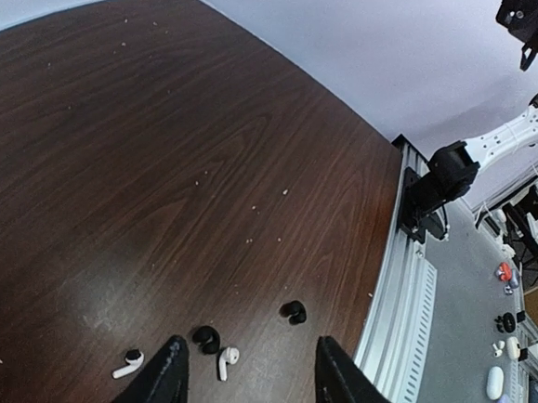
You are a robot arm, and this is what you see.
**Question:** State whether the white stemmed earbud at pixel (134, 357) appears to the left or right of the gripper in the photo.
**Answer:** Left

**Question:** Left or right: which lateral move takes the gripper toward the black earbud at pixel (206, 337)?
**Answer:** Left

**Question:** Does the gripper overshoot the white stemmed earbud at pixel (134, 357) with its fingertips when it advances 5.5cm in its pointing direction? Return a boolean.
**Answer:** False

